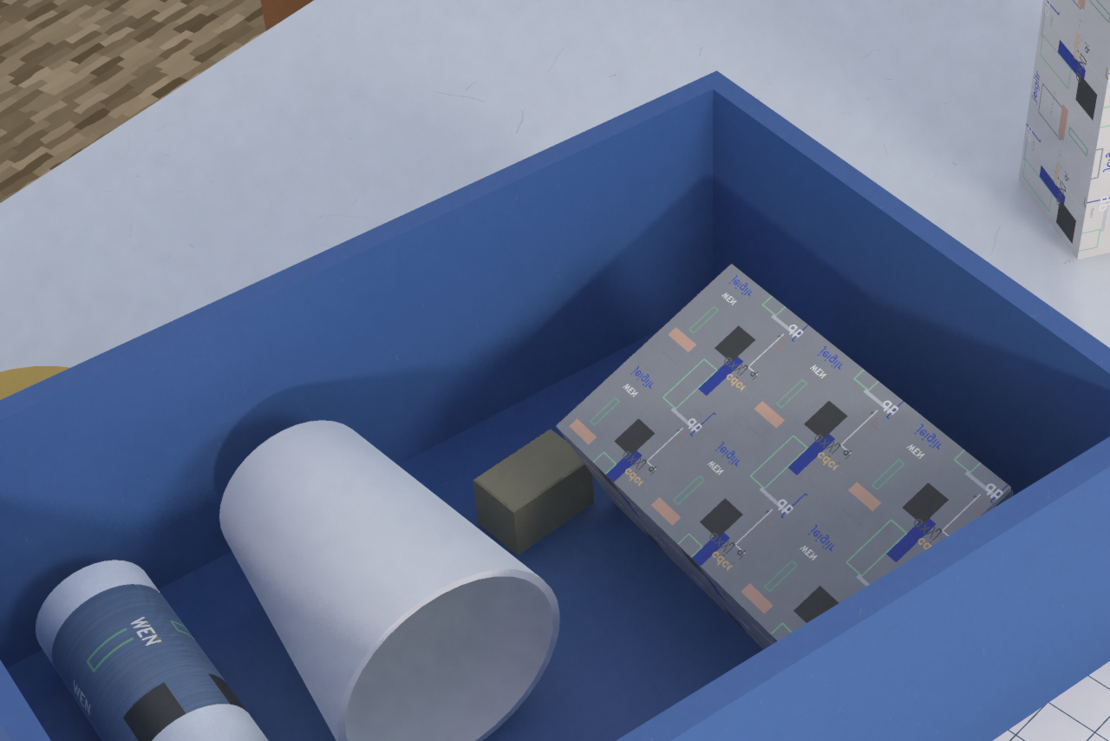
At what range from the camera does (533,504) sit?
0.76 meters

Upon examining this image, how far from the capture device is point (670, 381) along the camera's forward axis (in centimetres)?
73.5

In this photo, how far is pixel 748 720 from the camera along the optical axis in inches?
23.03

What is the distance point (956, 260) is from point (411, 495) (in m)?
0.22

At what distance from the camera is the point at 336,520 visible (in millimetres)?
680

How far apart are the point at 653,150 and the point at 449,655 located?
22.7 cm

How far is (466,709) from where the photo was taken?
714 millimetres

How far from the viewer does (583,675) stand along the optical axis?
0.73 meters

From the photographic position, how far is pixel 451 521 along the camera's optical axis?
0.68 metres

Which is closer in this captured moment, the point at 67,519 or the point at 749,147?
the point at 67,519

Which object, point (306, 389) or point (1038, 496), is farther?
point (306, 389)

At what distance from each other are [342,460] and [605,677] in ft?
0.42

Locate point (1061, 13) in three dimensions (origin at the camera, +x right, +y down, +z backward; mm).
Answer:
(225, -158, -857)

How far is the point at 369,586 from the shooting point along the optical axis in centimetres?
65.4

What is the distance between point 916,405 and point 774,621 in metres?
0.15

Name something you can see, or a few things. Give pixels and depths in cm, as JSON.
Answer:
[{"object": "cup", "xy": [368, 572], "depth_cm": 65.8}, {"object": "block", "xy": [532, 492], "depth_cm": 76.4}]

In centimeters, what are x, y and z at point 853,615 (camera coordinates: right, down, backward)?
(9.2, 7.5, -59.4)

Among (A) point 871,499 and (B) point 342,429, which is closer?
(A) point 871,499
